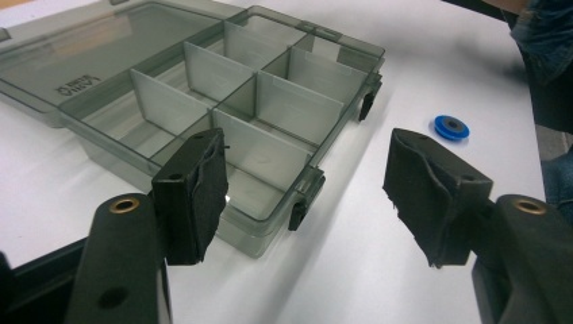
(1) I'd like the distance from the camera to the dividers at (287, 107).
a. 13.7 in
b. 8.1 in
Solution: b
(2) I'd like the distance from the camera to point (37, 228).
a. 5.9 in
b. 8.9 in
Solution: a
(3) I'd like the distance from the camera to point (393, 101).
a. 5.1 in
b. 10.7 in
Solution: b
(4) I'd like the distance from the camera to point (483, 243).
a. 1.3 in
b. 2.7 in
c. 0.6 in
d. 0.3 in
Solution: b
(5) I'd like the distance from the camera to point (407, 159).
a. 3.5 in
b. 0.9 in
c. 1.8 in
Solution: a
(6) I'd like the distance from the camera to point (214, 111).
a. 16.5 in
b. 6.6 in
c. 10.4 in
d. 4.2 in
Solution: b
